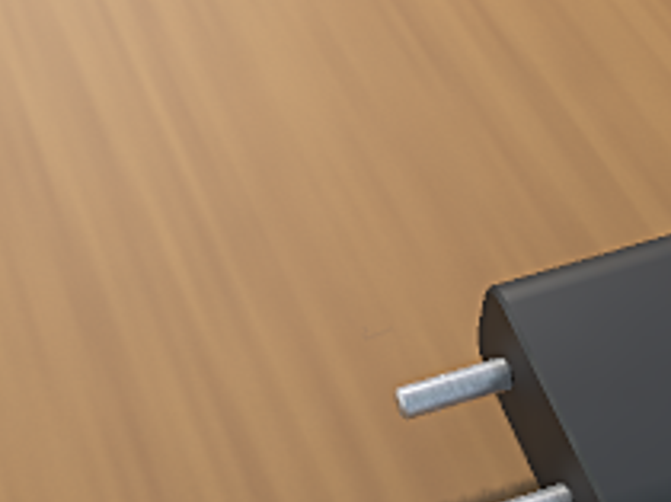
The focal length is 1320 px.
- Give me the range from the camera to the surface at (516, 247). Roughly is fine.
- Somewhere near 0.21 metres.
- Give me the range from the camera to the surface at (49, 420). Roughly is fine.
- Somewhere near 0.19 metres.
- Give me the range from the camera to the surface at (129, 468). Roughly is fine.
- Somewhere near 0.19 metres.
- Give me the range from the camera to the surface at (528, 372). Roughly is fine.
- Somewhere near 0.17 metres.
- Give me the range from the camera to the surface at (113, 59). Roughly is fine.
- Somewhere near 0.23 metres.
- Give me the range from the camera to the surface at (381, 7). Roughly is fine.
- Somewhere near 0.23 metres.
